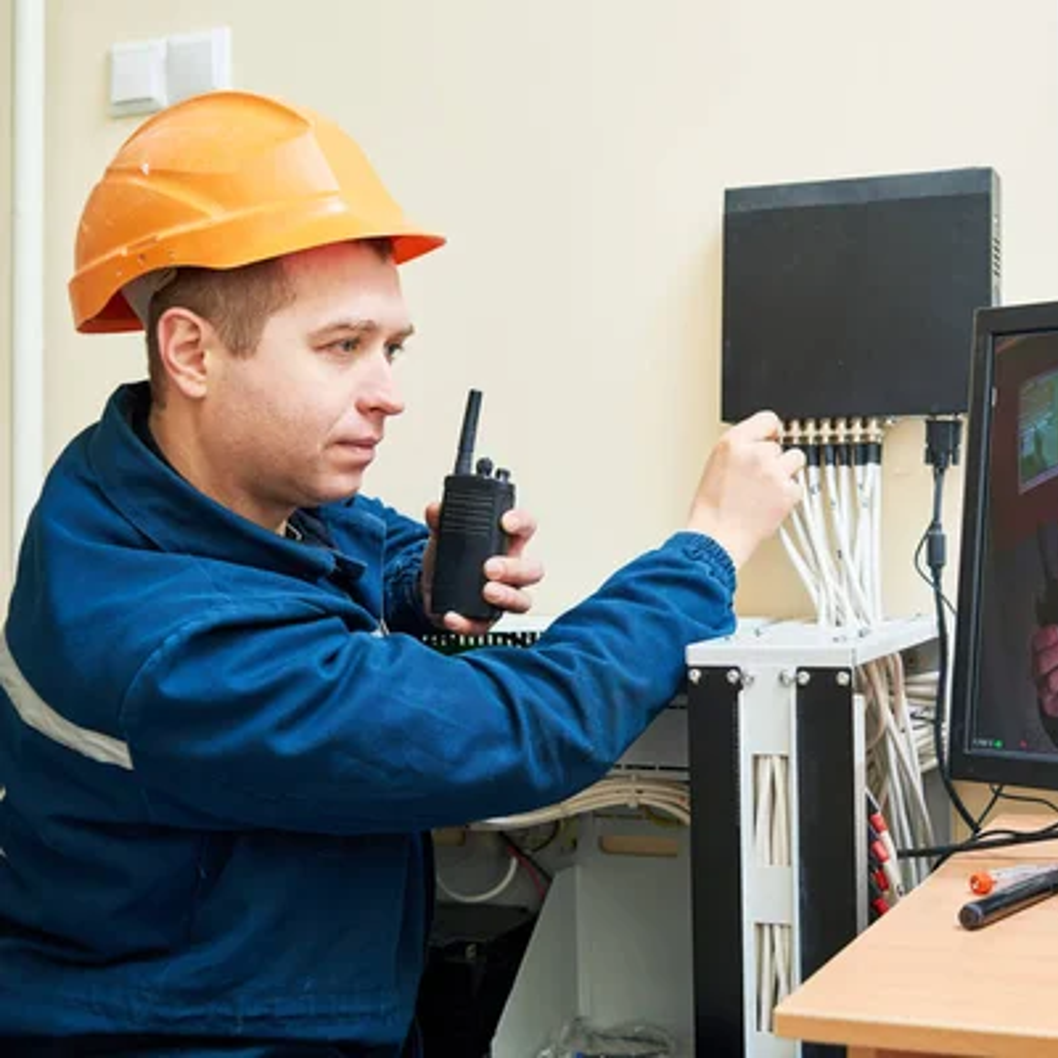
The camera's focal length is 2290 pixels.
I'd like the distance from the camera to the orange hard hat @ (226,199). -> The orange hard hat @ (226,199) sits about 1.63 m away.
